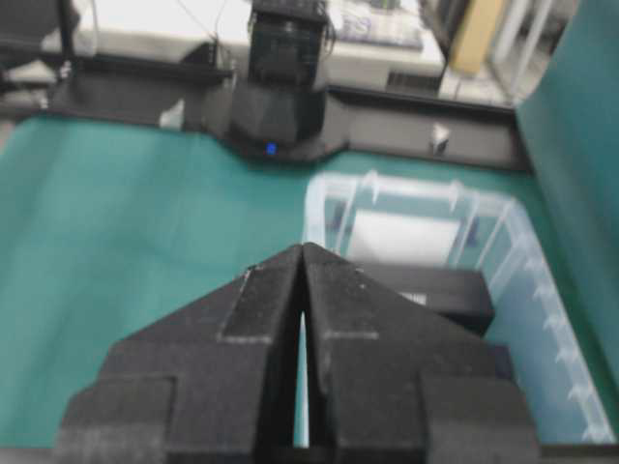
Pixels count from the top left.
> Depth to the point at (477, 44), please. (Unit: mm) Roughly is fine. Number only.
2556
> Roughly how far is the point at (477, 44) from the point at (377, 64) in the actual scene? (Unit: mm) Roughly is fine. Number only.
1638
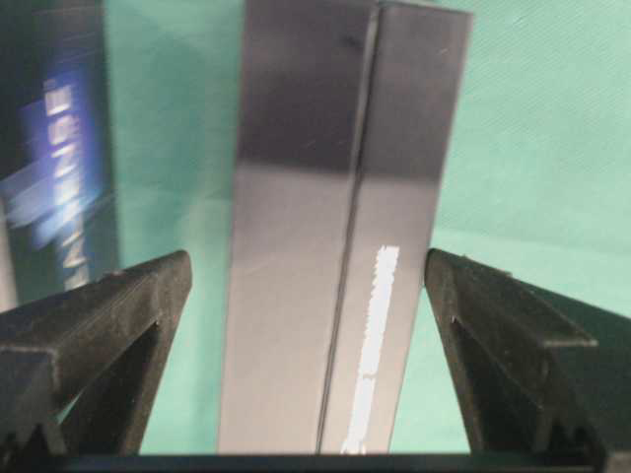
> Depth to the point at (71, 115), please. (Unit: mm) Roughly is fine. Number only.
213
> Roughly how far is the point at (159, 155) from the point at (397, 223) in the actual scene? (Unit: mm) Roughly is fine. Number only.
128
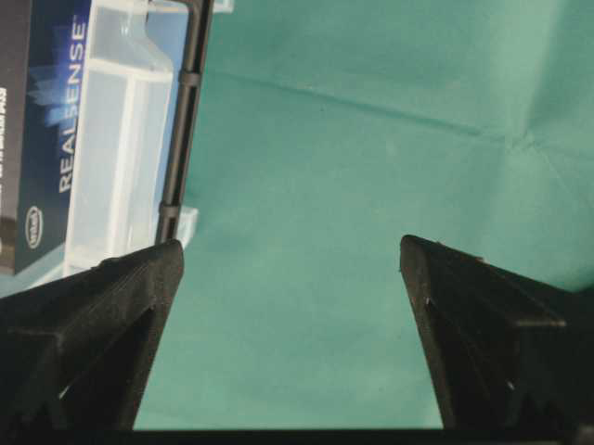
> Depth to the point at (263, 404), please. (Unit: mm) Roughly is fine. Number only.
419
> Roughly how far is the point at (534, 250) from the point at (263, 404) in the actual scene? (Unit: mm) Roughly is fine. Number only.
206
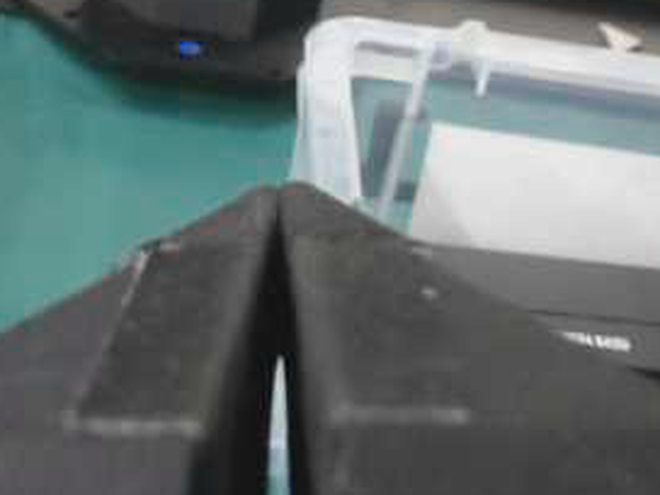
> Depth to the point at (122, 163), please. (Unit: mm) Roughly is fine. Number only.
713
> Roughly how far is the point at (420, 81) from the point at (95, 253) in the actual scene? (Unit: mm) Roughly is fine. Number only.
201
